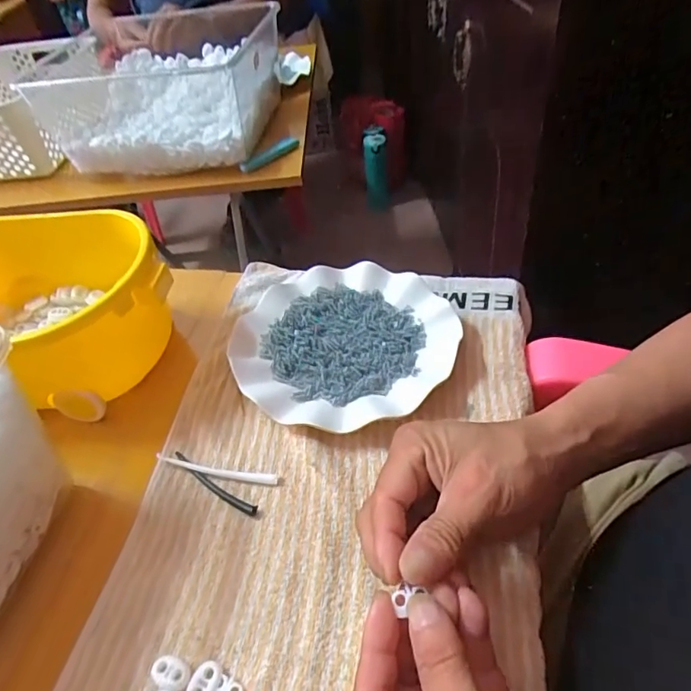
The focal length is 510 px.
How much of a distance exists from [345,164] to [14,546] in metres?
1.509

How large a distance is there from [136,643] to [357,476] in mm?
166

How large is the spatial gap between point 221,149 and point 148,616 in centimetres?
56.6

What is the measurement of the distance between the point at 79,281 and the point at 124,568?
0.298 meters

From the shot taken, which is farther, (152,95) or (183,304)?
(152,95)

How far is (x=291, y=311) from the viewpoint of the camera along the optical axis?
46.0cm

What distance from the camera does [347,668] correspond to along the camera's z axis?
0.915ft

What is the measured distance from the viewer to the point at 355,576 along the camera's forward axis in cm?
31.2

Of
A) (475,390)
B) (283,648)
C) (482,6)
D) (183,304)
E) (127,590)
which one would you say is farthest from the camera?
(482,6)

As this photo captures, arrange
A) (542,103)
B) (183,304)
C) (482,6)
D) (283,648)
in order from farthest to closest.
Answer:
(542,103)
(482,6)
(183,304)
(283,648)

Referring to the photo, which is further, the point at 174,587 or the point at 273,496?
the point at 273,496

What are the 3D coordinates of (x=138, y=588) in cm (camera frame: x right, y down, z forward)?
(-13.0, 15.2, 31.9)

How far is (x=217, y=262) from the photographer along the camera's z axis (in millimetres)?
1343

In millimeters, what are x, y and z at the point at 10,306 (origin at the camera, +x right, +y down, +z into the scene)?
(-331, -39, 505)

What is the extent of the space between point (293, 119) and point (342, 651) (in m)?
0.851

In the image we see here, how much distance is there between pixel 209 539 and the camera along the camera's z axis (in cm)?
33.6

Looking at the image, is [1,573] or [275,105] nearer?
[1,573]

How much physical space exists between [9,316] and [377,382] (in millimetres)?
378

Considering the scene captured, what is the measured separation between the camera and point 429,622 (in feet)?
0.759

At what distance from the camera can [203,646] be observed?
0.293 m

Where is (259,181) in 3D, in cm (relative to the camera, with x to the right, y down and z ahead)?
(-11.7, -22.3, 69.4)

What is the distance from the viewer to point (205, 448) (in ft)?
1.270

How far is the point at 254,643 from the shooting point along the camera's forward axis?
29.3 cm
